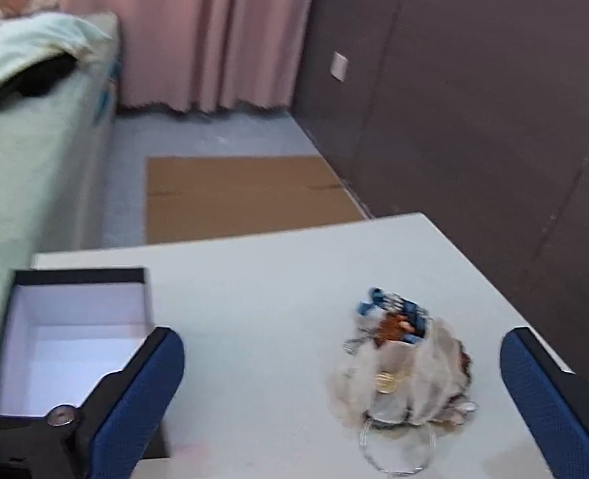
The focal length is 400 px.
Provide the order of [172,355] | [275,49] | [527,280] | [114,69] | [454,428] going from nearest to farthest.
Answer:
[172,355] → [454,428] → [527,280] → [114,69] → [275,49]

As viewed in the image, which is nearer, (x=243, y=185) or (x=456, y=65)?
(x=456, y=65)

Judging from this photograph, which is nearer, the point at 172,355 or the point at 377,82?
the point at 172,355

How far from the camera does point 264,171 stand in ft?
4.64

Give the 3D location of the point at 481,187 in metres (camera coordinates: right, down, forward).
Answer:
(0.411, -0.111, 0.814)

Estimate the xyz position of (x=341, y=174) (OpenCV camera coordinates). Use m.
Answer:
(0.169, -0.232, 1.427)

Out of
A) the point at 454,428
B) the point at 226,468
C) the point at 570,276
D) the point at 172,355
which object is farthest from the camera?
the point at 570,276

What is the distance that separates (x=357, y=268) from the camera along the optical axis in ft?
1.29

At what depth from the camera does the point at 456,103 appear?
33.74 inches

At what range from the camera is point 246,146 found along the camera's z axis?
1546 millimetres

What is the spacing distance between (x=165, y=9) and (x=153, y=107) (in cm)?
47.4

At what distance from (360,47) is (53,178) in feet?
3.62

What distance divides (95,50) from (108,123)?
467mm

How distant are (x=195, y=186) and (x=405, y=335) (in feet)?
3.57

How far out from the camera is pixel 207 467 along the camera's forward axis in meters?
0.22

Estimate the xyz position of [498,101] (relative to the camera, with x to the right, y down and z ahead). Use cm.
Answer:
(42.7, -29.0, 73.5)

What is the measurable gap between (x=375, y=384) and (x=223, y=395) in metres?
0.10

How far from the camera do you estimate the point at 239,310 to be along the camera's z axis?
328mm

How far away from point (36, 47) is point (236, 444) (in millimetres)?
774

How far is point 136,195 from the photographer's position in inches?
46.59

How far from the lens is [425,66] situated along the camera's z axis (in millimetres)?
946

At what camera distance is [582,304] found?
1.905 feet

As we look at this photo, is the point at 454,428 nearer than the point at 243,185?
Yes
